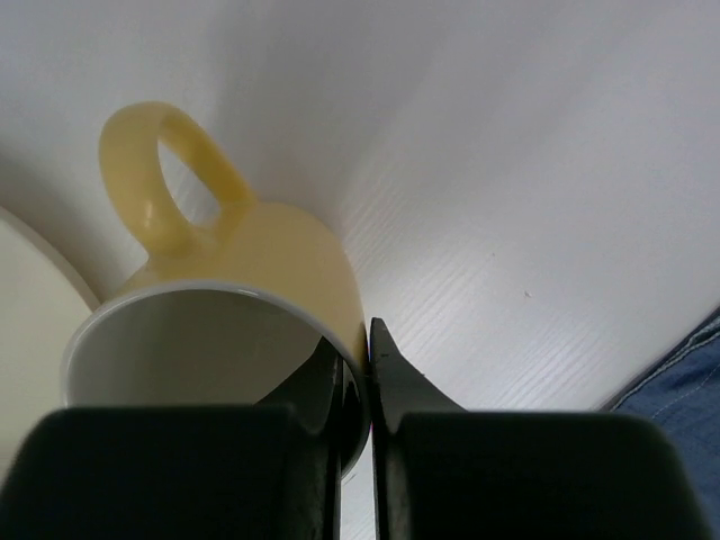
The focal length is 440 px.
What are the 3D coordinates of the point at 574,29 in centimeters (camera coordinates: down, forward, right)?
(-9.5, 17.0, 8.2)

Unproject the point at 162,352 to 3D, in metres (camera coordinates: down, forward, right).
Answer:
(0.027, 0.149, -0.069)

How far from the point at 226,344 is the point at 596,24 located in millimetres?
190

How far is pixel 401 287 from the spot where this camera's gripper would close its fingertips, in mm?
68

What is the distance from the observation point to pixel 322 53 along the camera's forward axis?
17.2 cm

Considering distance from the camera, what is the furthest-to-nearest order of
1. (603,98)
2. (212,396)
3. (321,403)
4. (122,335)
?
1. (603,98)
2. (212,396)
3. (122,335)
4. (321,403)

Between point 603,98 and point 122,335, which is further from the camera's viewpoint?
point 603,98

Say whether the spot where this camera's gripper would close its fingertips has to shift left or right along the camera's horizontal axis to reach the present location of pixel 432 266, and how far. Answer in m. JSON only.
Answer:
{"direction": "right", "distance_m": 0.034}

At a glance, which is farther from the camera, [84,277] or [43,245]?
[84,277]

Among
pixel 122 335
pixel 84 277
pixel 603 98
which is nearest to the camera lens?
pixel 122 335

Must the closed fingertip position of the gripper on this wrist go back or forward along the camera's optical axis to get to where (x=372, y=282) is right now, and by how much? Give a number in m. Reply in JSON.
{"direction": "forward", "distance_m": 0.063}

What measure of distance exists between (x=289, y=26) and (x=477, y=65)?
75 millimetres

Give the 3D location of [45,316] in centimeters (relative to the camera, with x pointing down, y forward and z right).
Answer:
(2.1, 20.9, -15.3)

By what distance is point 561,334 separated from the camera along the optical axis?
0.739ft

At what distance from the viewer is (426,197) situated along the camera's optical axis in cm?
19.5

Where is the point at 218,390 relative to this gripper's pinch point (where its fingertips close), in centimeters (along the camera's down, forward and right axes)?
(2.5, 1.1, -5.1)

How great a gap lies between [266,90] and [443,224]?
0.311 feet

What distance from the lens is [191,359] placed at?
159mm

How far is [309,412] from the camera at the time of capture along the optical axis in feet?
0.24

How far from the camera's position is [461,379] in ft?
0.77

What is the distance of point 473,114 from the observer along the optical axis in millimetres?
182

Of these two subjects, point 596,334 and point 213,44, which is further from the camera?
point 596,334

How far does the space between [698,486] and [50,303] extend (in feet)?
1.24

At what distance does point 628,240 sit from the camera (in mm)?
205

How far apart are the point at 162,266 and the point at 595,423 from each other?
10.7 cm

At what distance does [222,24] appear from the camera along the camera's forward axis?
0.546 feet

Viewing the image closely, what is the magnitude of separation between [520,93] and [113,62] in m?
0.16
